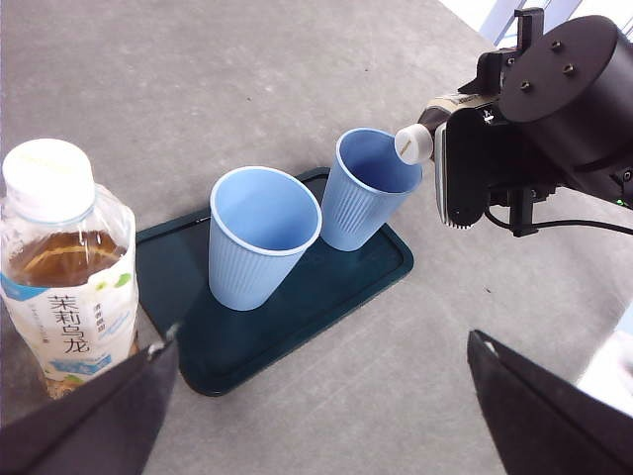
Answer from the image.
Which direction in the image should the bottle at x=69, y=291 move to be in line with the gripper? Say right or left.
right
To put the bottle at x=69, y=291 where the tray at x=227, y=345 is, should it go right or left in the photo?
right
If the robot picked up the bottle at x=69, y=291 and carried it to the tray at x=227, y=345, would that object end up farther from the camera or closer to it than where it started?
farther
